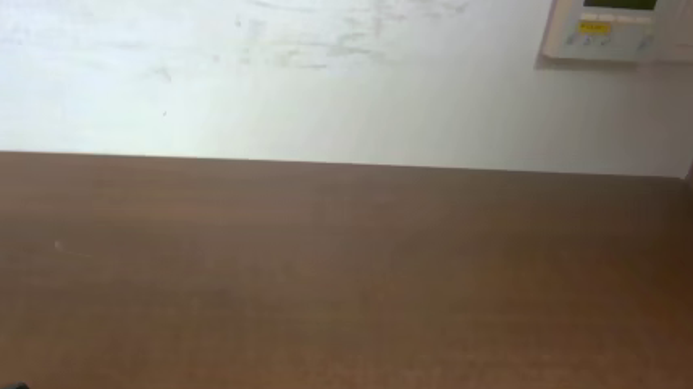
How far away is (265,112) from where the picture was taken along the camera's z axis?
0.598 meters

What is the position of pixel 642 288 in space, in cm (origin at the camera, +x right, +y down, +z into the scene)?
(25.1, 8.1, 46.7)

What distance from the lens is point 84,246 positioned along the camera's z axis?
423mm

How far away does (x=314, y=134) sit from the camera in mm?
619

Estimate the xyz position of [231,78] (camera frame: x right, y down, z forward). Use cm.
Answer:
(-12.7, -12.7, 57.4)

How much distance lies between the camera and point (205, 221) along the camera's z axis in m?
0.482

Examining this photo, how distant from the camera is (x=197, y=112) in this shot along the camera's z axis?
1.919ft

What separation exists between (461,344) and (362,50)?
0.342 m

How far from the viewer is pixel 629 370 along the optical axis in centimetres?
37.0

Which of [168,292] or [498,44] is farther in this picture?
[498,44]

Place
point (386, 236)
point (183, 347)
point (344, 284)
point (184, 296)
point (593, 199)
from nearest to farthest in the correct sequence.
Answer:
point (183, 347) < point (184, 296) < point (344, 284) < point (386, 236) < point (593, 199)

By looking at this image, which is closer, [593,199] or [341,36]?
[341,36]

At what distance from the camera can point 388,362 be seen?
347 mm

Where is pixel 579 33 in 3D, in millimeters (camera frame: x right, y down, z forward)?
(247, -172, 600)

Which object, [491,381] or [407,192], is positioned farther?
[407,192]

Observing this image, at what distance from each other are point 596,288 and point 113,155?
0.514 m

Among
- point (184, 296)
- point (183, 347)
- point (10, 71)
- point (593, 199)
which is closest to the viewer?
point (183, 347)

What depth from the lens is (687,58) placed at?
0.637m

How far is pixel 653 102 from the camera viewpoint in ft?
2.170

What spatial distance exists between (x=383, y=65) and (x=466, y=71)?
0.094 m

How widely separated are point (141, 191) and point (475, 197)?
35.9cm

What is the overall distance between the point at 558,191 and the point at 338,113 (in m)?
0.271

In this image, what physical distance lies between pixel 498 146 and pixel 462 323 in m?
0.320
